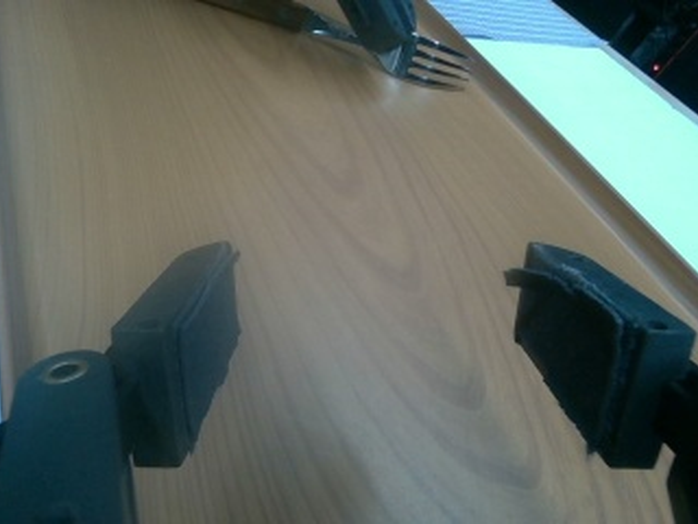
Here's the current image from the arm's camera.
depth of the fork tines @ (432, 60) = 0.294m
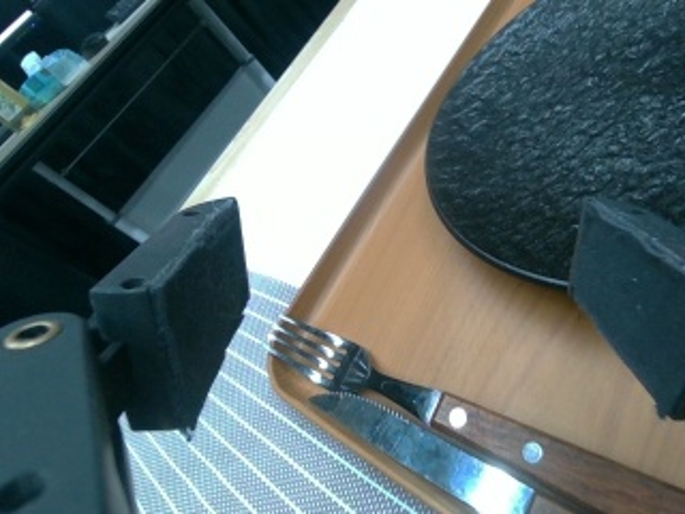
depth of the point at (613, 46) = 0.209m
